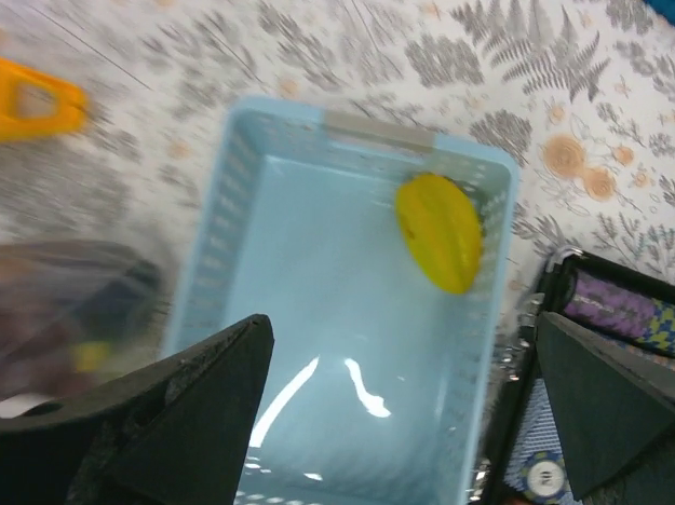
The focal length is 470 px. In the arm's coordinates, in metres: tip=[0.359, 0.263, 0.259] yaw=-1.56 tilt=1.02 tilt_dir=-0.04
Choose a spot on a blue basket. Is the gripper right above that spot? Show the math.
Blue basket: at (364, 445)
Where the gripper would land: (385, 329)
Gap right in the image ≈ -0.017 m
Gap up in the image ≈ -0.095 m
Image right, in the arm's axes = (cos(yaw), sin(yaw)) = (cos(-1.56), sin(-1.56)) = (0.011, -1.000)
Image up, in the arm's axes = (-sin(yaw), cos(yaw)) = (1.000, 0.011)
Move = gap right × image right + gap up × image up = -0.017 × (0.011, -1.000) + (-0.095) × (1.000, 0.011) = (-0.095, 0.016) m
Target = tip + move = (0.359, 0.263) + (-0.095, 0.016) = (0.264, 0.279) m
Length of the move = √((-0.095)² + 0.016²) = 0.096 m
Lined up (within 0.02 m)? 0.096 ≥ 0.02, so no
